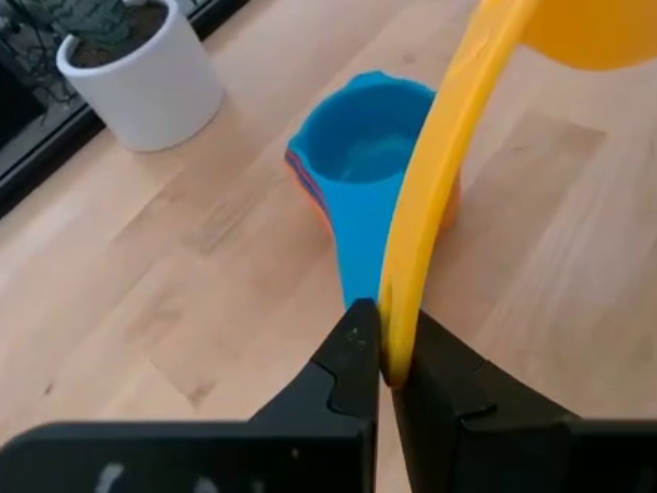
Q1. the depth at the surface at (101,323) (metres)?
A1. 0.298 m, roughly.

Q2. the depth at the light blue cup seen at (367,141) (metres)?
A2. 0.273 m, roughly.

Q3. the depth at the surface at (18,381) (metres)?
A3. 0.290 m, roughly.

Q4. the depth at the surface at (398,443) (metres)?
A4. 0.212 m, roughly.

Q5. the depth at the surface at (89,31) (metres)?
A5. 0.319 m, roughly.

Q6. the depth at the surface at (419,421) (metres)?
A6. 0.076 m, roughly.

